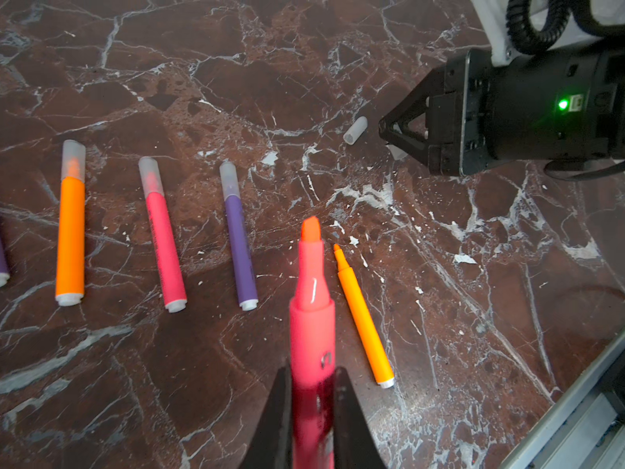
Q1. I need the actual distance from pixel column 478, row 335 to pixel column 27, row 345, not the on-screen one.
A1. about 14.9 inches

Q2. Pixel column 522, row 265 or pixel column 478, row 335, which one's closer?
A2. pixel column 478, row 335

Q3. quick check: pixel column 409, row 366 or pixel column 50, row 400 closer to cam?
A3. pixel column 50, row 400

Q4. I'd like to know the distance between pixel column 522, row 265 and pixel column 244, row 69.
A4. about 16.0 inches

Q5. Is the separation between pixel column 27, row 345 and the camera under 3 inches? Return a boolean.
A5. false

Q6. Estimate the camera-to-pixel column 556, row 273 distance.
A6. about 12.6 inches

